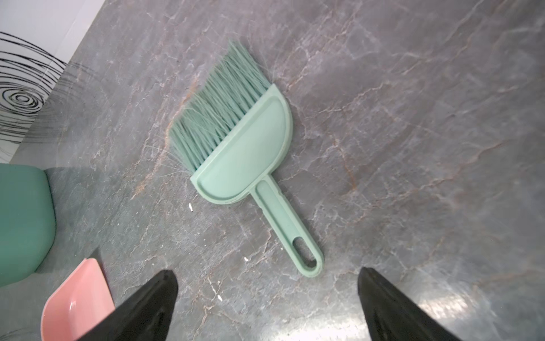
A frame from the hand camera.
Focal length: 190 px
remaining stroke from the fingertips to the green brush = 11.9 centimetres
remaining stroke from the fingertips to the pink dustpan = 12.2 centimetres
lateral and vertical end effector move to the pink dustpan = left by 29.3 centimetres, down by 22.7 centimetres
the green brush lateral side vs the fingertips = left
